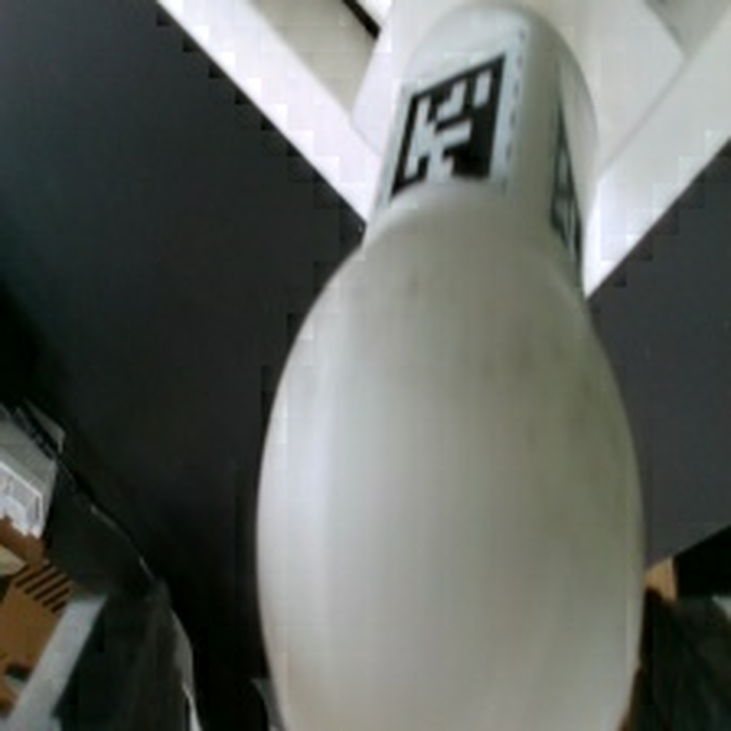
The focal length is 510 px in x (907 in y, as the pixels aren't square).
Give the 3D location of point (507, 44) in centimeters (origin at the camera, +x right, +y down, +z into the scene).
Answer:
(2.7, -3.6, 10.3)

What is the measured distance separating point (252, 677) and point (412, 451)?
1.599ft

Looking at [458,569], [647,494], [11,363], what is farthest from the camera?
[11,363]

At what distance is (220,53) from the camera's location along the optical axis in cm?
17.5

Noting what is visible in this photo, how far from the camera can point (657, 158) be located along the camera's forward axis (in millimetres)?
163

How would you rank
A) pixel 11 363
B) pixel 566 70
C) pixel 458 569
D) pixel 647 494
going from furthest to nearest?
pixel 11 363, pixel 647 494, pixel 566 70, pixel 458 569

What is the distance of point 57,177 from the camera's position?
0.860 ft

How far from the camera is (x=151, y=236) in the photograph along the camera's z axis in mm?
266

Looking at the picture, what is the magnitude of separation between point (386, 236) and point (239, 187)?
0.174m

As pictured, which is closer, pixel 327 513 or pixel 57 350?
pixel 327 513

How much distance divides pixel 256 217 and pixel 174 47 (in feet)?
0.176

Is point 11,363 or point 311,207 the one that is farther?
point 11,363

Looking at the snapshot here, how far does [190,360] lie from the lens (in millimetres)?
307

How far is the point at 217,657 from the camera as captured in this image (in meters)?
0.495

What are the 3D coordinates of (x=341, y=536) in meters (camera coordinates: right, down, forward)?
(-0.004, 0.013, 0.070)

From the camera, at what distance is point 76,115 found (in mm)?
241

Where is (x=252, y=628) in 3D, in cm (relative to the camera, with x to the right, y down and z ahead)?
(-10.6, 13.6, 46.3)

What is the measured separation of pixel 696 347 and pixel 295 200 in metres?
0.182

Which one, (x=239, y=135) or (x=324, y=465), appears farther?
(x=239, y=135)

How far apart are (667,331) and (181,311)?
0.244 metres

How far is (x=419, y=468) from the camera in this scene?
2.64 inches

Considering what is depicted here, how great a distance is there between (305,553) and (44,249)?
284 mm

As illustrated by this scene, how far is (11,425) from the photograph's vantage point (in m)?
0.359
